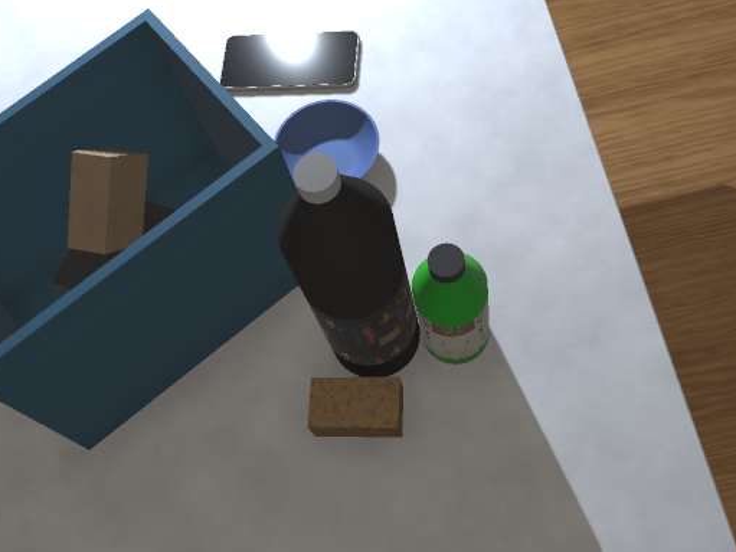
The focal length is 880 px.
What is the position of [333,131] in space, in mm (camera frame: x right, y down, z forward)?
(-38, -157, 965)

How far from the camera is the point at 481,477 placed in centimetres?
79.6

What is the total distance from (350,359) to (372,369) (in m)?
0.03

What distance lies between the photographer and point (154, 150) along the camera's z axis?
910 mm

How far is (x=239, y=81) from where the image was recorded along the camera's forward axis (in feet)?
3.31

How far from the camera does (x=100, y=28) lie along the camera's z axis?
3.549 ft

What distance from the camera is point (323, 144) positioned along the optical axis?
96.2cm

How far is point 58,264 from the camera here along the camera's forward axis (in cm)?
93.7

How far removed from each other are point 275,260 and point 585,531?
370mm

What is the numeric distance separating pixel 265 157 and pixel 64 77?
20.8cm

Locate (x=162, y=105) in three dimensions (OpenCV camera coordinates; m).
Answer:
(-0.204, -0.168, 0.872)

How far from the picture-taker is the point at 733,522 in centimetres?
149.9

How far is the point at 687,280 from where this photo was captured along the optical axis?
1.69m

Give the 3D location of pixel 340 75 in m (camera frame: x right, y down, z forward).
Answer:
(-0.031, -0.224, 0.991)

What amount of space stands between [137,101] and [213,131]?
3.26 inches

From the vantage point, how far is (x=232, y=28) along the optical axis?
105.2 cm
